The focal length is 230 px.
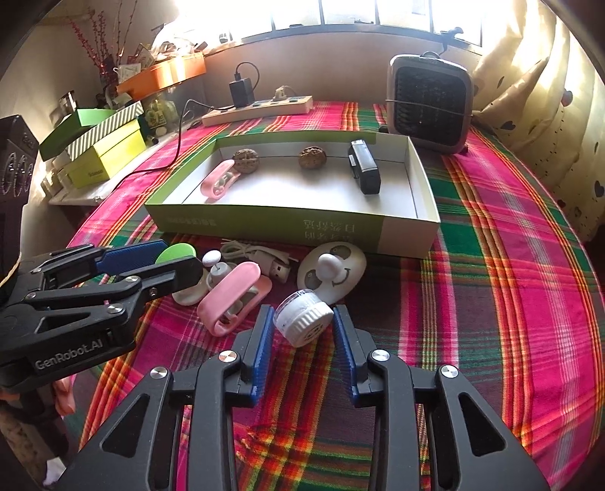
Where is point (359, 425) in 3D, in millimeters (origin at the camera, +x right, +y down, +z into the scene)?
(29, 86, 90)

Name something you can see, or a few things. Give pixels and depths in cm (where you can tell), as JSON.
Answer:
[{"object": "white ribbed jar", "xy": [303, 321], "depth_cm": 10.3}, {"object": "white USB cable", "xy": [257, 255]}, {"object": "round white smiley fan", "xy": [333, 264], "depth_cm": 12.7}, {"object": "pink clip", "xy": [231, 298], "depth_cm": 12.2}]

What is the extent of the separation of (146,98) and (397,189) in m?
0.686

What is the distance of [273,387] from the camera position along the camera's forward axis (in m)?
0.109

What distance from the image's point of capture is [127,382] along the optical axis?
0.109 metres

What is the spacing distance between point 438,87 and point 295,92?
452 mm

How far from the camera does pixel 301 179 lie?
23.0 cm

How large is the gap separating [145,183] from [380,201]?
0.343 m

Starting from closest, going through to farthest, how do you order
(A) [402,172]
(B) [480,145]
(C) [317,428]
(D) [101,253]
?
(C) [317,428] < (D) [101,253] < (A) [402,172] < (B) [480,145]

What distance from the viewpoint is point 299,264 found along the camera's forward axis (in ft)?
0.525

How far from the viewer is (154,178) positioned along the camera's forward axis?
303 mm

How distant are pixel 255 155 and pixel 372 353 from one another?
0.235 metres

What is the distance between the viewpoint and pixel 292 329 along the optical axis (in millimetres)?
105

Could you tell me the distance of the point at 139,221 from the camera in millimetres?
230

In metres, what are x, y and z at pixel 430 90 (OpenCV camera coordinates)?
(0.159, -0.201, 0.201)

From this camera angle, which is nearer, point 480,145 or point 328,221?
point 328,221

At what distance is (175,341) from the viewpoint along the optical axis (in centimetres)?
13.0

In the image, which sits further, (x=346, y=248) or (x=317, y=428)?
(x=346, y=248)
